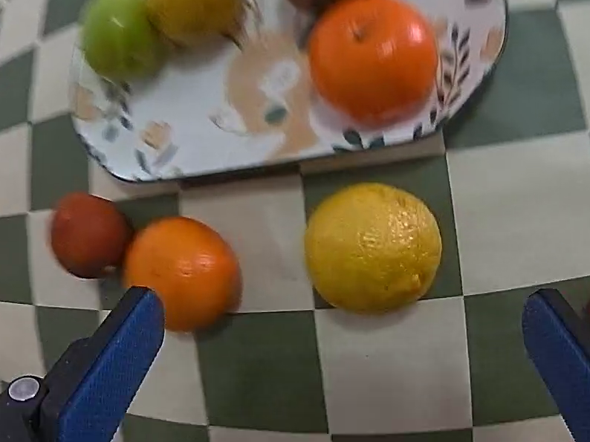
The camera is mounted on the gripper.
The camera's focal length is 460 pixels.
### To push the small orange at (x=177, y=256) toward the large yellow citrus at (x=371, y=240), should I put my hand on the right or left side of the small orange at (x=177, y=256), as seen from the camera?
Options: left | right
left

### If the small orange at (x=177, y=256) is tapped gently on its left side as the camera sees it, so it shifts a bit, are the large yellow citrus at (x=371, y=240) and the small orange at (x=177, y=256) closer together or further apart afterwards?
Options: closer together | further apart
closer together

